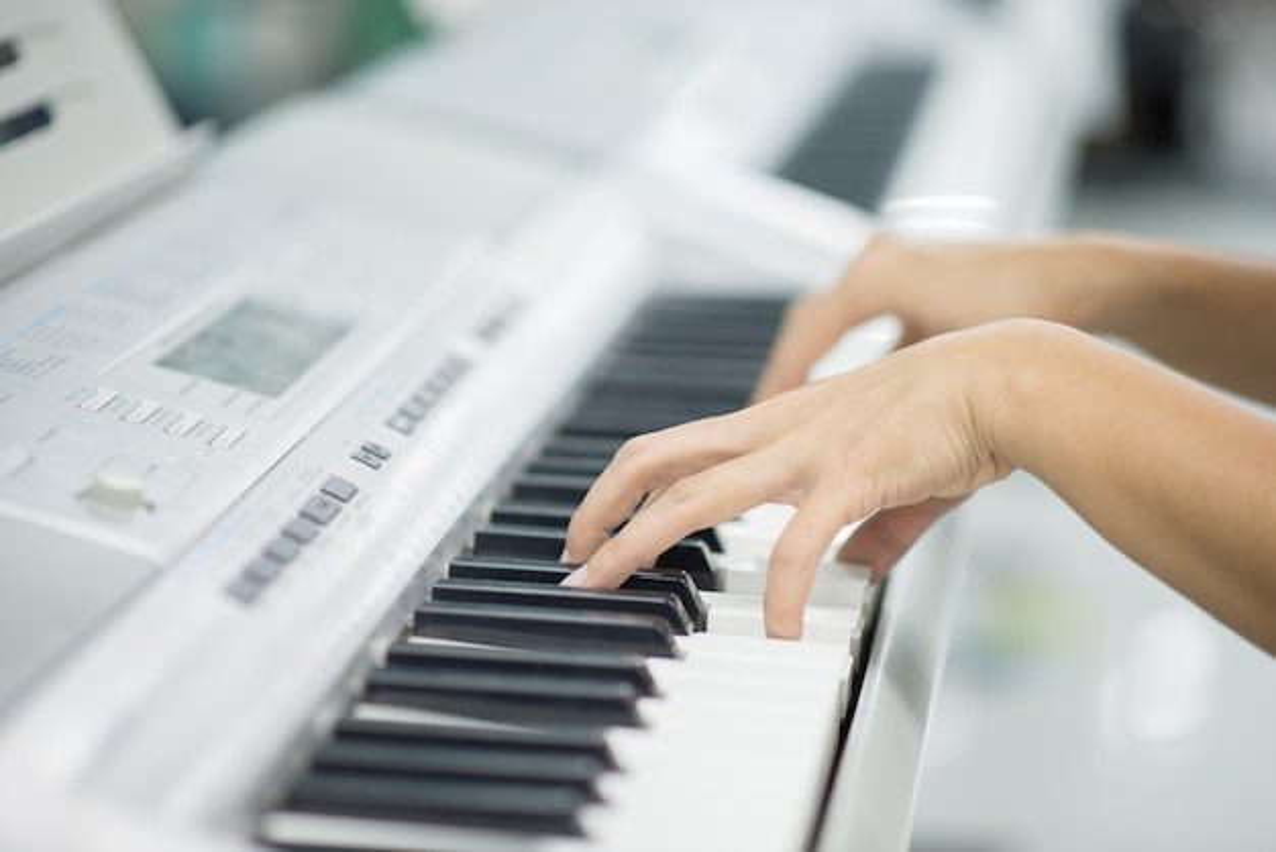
Query: Depth estimate for the lcd display screen, please.
Result: About 765 mm from the camera.
Query: How far is it from the black key near (x=441, y=802) over to the lcd display screen near (x=255, y=347)?
Result: Somewhere around 229 mm.
Query: Depth ordering question: the black key near (x=441, y=802) in front of pixel (x=471, y=349) relative to the camera?
Result: yes
Query: Assess if pixel (x=924, y=659) is at a larger distance from the camera than pixel (x=155, y=139).
Result: no
Query: How far into the scene is pixel (x=365, y=639), counting from the camera?
Result: The depth is 658 mm.
